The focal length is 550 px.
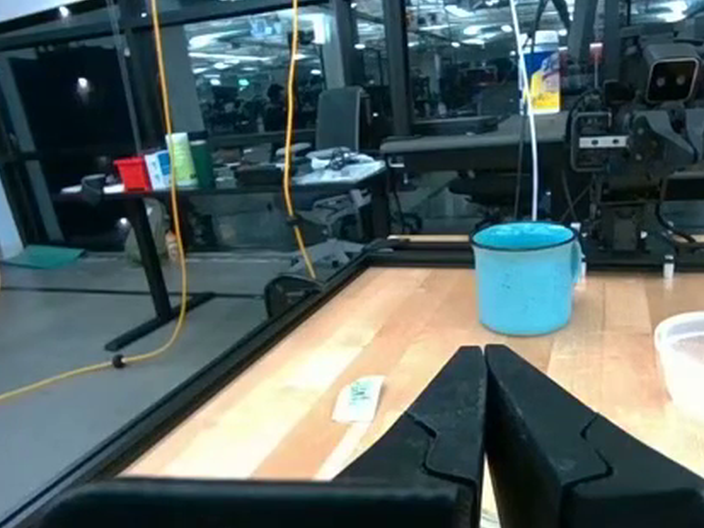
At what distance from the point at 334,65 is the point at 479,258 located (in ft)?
10.922

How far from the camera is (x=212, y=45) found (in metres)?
3.905

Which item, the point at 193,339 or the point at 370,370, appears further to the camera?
the point at 193,339

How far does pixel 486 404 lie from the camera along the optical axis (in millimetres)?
80

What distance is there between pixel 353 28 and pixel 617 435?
12.255 feet

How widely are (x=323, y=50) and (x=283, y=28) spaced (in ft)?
1.023

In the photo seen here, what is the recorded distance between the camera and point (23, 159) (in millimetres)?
4563

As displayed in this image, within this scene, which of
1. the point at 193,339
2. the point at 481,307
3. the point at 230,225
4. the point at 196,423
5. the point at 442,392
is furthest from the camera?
the point at 230,225

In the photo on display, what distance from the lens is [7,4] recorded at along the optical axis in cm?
418.9

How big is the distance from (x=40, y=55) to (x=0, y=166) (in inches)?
36.41

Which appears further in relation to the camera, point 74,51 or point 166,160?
point 74,51

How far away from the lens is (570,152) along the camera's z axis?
57.7 centimetres

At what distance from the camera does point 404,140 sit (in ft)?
3.770

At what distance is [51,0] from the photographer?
13.343ft

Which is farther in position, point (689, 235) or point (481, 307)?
point (689, 235)

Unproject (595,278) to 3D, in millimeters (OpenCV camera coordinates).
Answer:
(310, 18, 672)

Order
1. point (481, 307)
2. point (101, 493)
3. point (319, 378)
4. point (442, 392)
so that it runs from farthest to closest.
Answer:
point (481, 307)
point (319, 378)
point (442, 392)
point (101, 493)

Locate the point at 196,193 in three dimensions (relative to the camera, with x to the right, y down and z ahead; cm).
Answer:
(-61.8, -28.3, 233.1)

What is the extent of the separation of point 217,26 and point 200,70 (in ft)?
1.038

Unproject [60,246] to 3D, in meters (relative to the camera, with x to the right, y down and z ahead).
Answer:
(-2.305, -0.137, 4.699)

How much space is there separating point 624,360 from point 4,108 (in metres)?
5.070

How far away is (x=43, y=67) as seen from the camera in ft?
14.002

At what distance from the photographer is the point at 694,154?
453 mm
